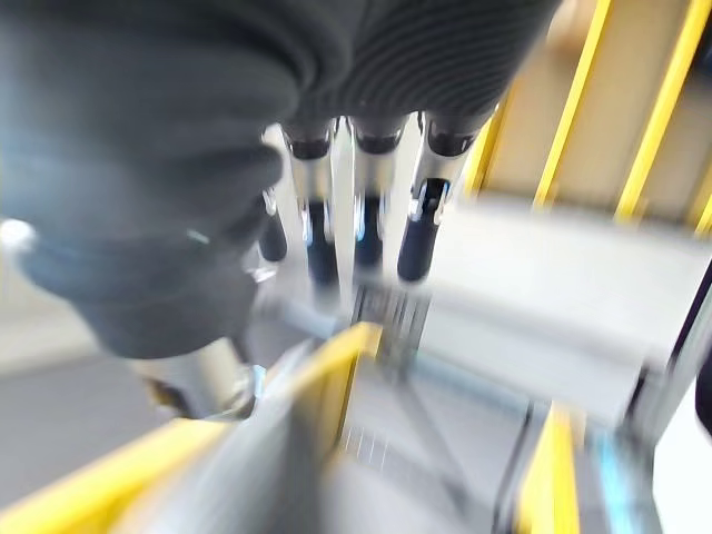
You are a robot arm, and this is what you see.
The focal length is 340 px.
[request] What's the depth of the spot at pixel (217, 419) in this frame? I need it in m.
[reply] Approx. 0.083 m.
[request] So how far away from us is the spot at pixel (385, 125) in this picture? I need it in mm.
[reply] Approx. 105 mm.
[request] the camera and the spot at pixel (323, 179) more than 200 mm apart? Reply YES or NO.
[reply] NO.
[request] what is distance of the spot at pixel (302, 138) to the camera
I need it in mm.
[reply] Approx. 128 mm.
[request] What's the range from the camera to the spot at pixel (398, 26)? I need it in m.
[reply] Approx. 0.048 m.
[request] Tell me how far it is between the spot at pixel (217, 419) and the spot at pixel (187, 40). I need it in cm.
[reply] Approx. 7.8 cm.
